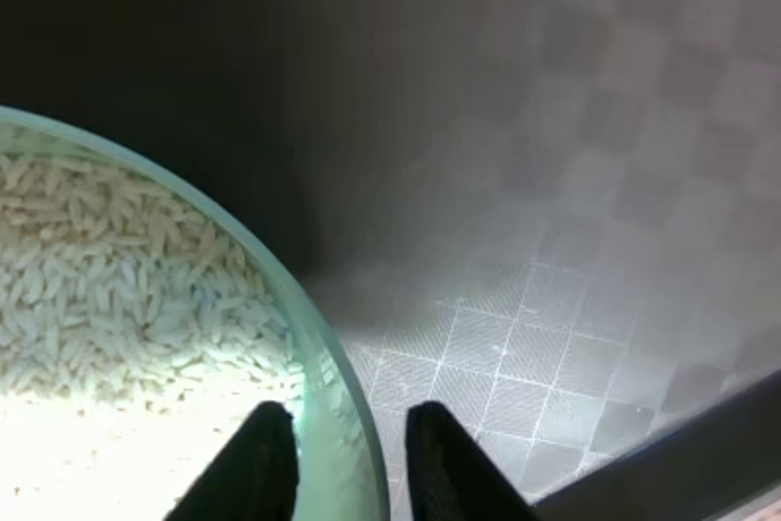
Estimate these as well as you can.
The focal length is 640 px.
does the tool need to go right to center on the brown serving tray at [596, 148]
A. No
B. Yes
B.
What's the approach-axis offset to the brown serving tray at [596, 148] from the fingertips?
A. 1.7 inches
B. 2.4 inches
A.
From the gripper's perspective, how far above or below its aim is the brown serving tray at [596, 148]?
A. 1.1 inches down
B. 1.1 inches up
B.
